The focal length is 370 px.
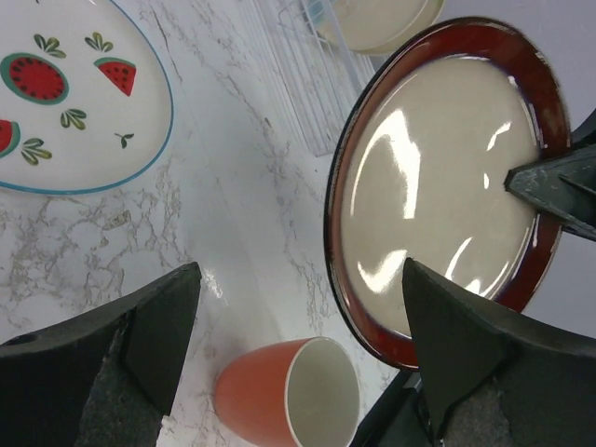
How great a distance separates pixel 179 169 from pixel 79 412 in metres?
0.301

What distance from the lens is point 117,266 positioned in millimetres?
282

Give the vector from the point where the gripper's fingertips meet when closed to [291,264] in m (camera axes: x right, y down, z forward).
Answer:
(-0.012, 0.027, 0.274)

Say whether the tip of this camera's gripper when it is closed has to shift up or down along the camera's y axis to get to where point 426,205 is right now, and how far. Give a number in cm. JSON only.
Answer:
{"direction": "up", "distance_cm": 3.0}

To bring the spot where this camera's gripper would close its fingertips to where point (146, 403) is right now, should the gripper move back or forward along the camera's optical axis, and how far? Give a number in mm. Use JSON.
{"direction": "back", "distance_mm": 50}

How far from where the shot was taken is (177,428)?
0.279 meters

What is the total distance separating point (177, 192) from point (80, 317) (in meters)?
0.262

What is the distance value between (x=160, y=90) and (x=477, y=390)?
369mm

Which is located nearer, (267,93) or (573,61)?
(267,93)

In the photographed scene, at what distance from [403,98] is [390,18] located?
1.540 feet

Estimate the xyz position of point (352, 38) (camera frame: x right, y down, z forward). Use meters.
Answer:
(0.079, -0.301, 0.586)

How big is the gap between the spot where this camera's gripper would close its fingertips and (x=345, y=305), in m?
0.036

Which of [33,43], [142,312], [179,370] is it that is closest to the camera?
[142,312]

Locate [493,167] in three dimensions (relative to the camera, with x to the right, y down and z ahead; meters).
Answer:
(0.120, -0.037, 0.230)

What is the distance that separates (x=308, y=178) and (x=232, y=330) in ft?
0.771

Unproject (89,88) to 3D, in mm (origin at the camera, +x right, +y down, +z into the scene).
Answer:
(-177, -113, 300)

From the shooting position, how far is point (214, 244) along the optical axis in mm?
353

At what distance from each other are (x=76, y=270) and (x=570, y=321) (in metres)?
0.847

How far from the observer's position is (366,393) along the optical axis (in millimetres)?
452

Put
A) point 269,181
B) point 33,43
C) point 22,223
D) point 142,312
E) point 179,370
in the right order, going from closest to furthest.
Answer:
point 142,312 → point 179,370 → point 22,223 → point 33,43 → point 269,181

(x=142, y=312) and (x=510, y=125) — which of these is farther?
(x=510, y=125)

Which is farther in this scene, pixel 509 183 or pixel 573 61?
pixel 573 61

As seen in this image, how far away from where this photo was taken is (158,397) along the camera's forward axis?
0.107 m

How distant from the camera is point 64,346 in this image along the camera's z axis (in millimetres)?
67

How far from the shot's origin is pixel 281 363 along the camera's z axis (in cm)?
25.5

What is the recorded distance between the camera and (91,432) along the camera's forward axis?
0.076 metres

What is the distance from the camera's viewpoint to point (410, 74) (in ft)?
0.587
